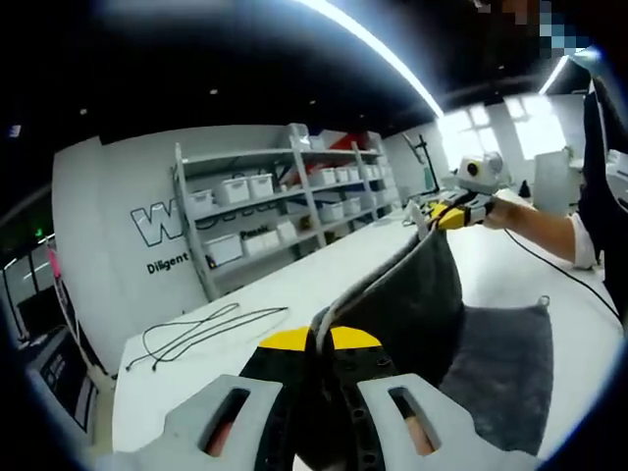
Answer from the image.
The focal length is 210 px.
**Question:** What's the depth of the shelf near (x=284, y=206) in this frame? Measure in feet. Return JSON.
**Answer:** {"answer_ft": 10.1}

**Question:** distance from point (x=370, y=86) to point (x=214, y=275)? Measure in feet. Return JSON.
**Answer:** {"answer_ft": 11.8}

**Question:** what depth is the towel near (x=413, y=314) at
Measure in feet. Return JSON.
**Answer:** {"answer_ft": 0.6}

